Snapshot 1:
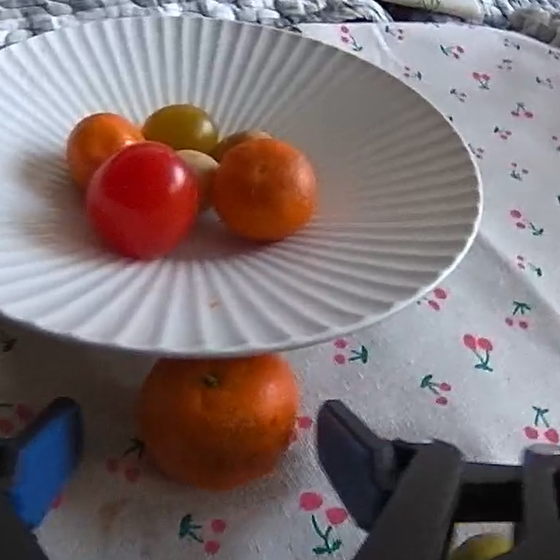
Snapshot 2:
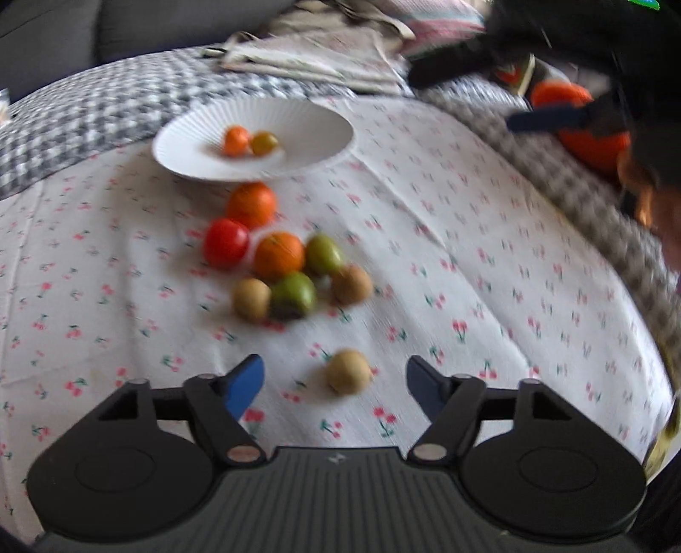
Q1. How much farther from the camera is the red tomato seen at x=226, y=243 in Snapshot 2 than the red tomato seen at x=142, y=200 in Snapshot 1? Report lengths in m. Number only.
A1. 0.029

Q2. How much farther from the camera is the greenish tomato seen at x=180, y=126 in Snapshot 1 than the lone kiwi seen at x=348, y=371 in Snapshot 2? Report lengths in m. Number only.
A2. 0.064

